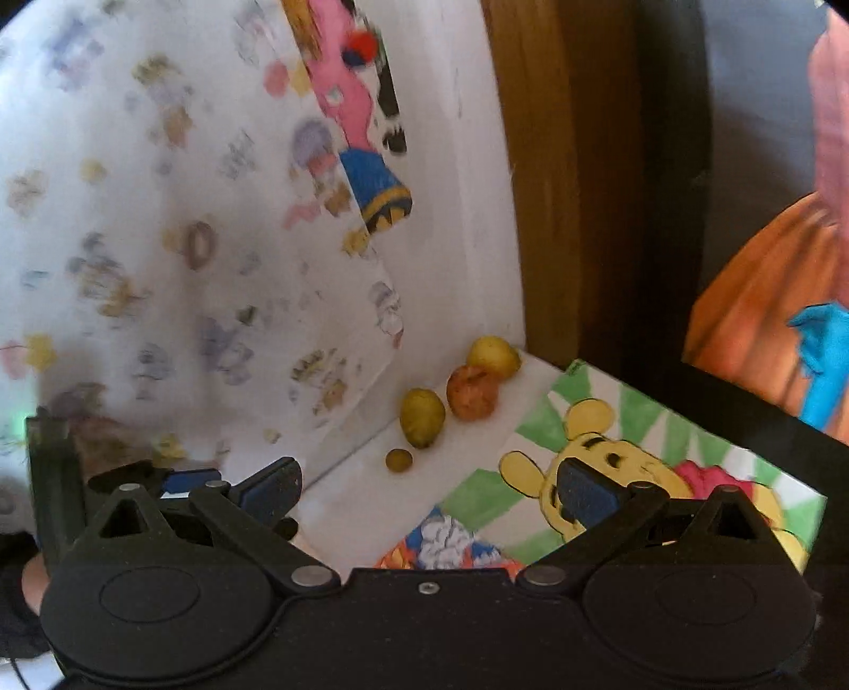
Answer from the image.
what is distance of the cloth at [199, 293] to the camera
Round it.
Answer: 10 in.
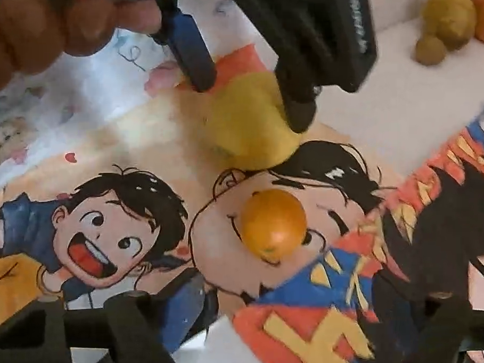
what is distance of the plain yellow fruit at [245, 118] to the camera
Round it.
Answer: 8 in.
